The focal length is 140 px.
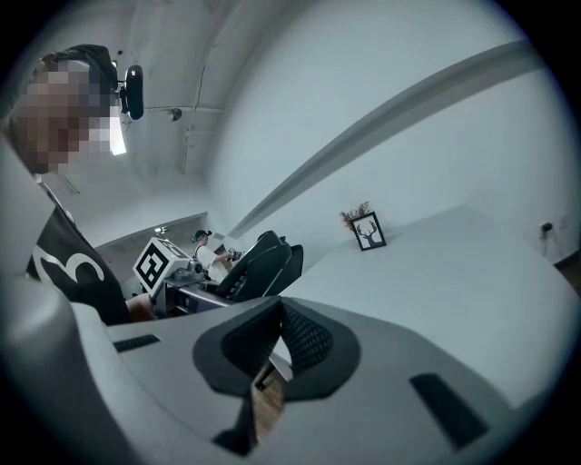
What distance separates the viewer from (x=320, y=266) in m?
0.816

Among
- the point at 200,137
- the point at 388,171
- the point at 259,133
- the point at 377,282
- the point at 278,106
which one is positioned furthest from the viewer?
the point at 200,137

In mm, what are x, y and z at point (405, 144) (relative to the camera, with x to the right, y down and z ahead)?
(697, -514, 588)

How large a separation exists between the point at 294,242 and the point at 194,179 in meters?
2.454

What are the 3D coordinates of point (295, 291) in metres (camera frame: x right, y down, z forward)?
(0.035, 0.296, 0.641)

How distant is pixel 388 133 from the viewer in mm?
625

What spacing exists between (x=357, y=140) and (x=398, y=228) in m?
0.646

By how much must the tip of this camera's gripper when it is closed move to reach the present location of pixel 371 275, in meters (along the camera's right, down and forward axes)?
(0.321, 0.116, 0.352)

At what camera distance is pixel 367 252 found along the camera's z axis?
2.263ft

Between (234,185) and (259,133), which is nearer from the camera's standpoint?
(259,133)

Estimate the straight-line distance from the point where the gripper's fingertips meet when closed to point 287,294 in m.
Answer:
0.592

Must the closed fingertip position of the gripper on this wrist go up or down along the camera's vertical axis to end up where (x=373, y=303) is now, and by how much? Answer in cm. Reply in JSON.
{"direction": "down", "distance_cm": 14.8}

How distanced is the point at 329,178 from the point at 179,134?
7.848 feet

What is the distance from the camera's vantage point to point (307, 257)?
1.450m

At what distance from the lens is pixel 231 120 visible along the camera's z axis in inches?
53.12

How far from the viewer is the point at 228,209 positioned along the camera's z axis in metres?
2.077

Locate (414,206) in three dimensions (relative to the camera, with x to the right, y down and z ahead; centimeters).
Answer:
(78.0, -15.1, 66.6)

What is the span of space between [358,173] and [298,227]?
767 millimetres

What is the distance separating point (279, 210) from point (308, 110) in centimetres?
99.4

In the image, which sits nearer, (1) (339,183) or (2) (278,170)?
(1) (339,183)

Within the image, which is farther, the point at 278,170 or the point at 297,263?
the point at 278,170

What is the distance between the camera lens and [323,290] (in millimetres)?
531

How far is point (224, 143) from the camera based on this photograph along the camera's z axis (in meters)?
1.592

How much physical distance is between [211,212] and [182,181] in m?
0.897

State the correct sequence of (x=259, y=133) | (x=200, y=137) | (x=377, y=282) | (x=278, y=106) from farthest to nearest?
(x=200, y=137), (x=259, y=133), (x=278, y=106), (x=377, y=282)

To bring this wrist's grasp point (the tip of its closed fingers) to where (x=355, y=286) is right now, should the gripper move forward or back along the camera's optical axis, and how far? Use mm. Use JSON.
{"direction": "forward", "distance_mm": 340}

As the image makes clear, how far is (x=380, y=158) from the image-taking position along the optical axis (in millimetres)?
719
